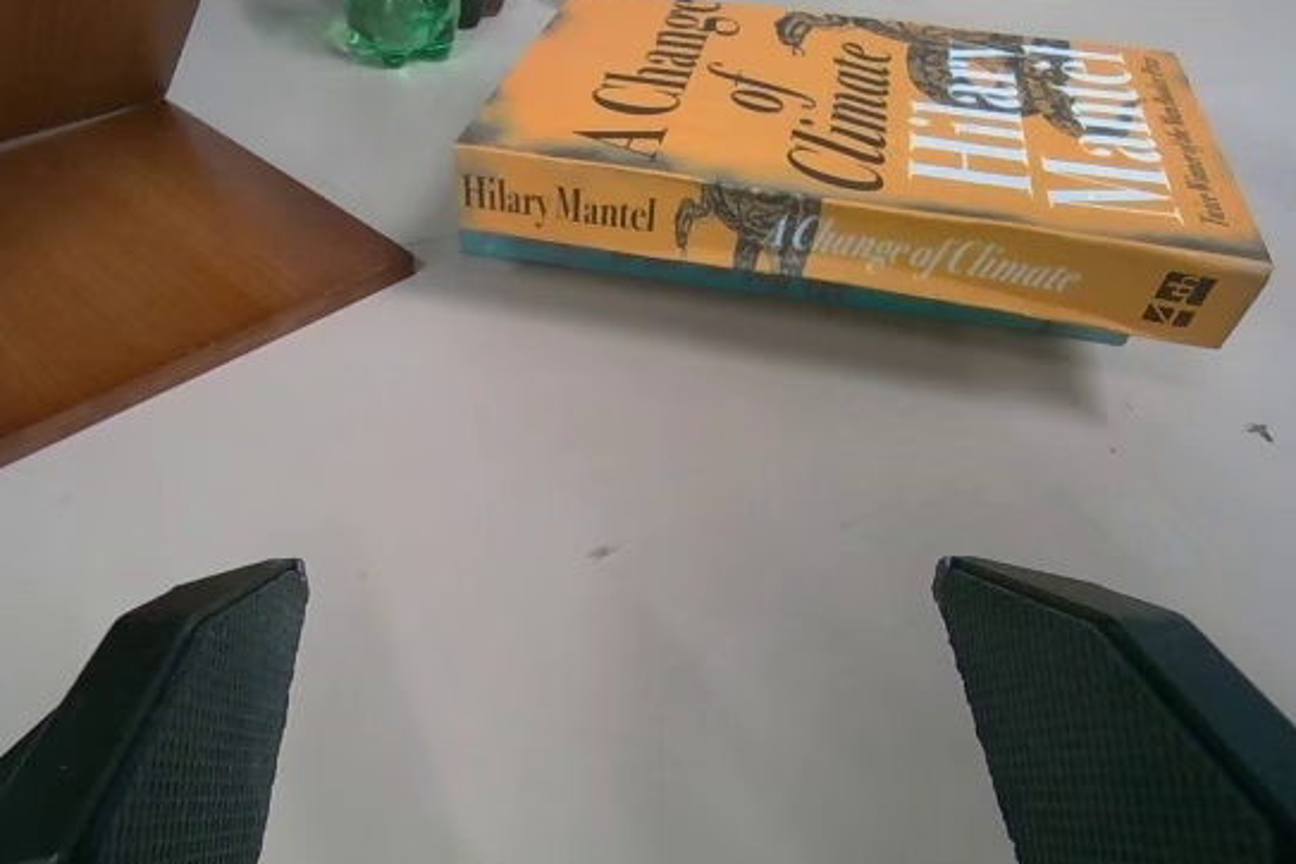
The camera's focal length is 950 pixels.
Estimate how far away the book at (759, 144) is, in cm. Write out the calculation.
Real span ≈ 23.1 cm
Edges: (486, 107), (1250, 211)
Span in pixels = √((1250 − 486)² + (211 − 107)²) = 771 px
Depth = focal length × real span / span in pixels = 950 × 23.1 / 771 = 28.5 cm
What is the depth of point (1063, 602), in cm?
8.0
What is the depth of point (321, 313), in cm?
33.0
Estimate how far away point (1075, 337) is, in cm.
32.3
